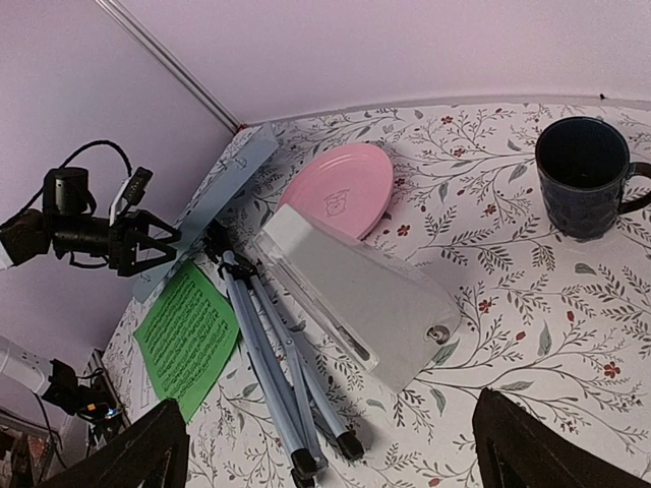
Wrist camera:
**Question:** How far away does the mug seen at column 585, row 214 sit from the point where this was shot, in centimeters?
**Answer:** About 24.2 centimetres.

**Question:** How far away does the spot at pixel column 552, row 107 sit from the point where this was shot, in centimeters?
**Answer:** About 37.0 centimetres.

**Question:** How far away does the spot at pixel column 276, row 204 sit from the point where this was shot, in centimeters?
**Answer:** About 59.2 centimetres.

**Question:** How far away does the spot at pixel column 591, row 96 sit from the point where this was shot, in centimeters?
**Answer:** About 34.7 centimetres.

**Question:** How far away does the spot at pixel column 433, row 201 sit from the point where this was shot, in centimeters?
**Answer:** About 40.9 centimetres.

